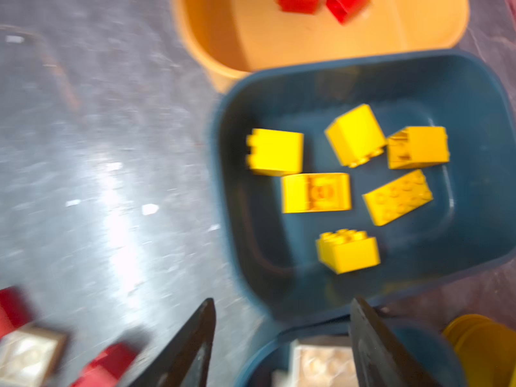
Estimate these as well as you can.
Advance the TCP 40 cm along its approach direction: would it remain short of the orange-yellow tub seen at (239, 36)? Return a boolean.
false
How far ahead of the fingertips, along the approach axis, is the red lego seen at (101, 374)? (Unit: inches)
0.8
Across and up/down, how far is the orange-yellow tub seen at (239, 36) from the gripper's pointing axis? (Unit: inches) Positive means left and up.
(1.5, 4.6)
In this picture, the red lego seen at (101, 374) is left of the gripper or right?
left
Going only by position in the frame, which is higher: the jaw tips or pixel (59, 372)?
the jaw tips
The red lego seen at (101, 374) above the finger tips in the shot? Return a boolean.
false
